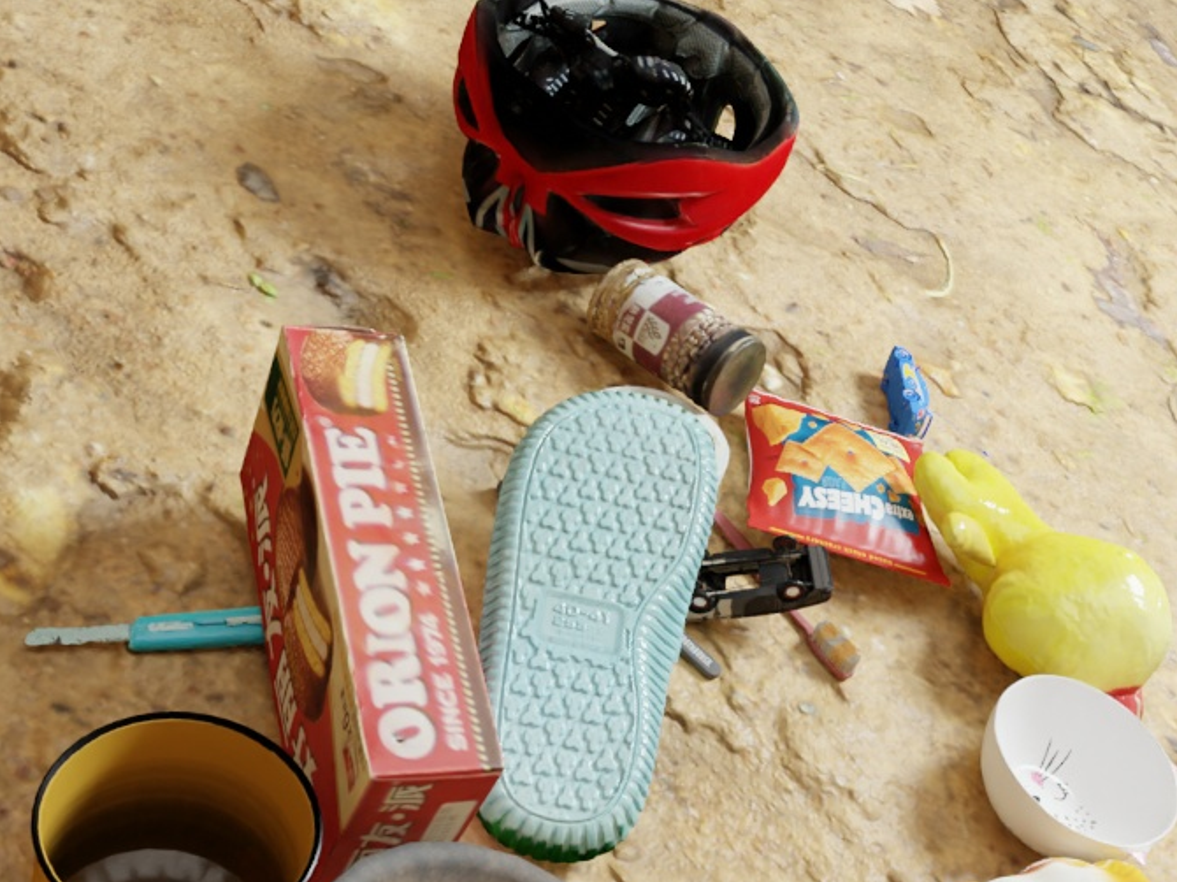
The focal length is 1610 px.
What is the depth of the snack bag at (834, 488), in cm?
100.2
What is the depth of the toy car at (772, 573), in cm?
90.2
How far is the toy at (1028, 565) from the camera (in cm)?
97.8
